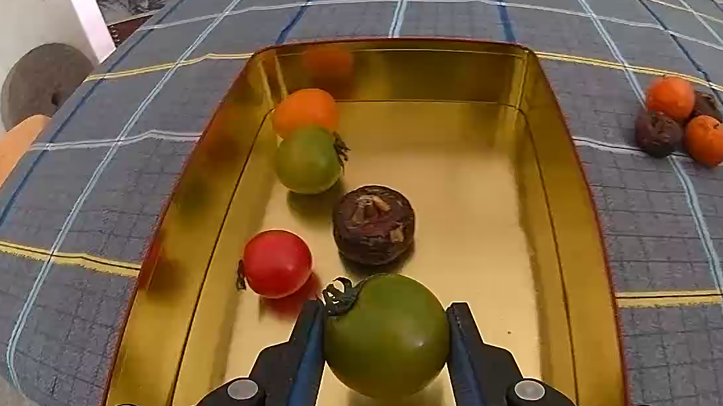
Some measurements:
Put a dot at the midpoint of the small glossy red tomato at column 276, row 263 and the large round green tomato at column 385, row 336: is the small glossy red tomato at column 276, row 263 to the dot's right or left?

left

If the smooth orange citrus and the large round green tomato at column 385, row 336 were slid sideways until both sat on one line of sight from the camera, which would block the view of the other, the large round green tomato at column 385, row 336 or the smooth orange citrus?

the large round green tomato

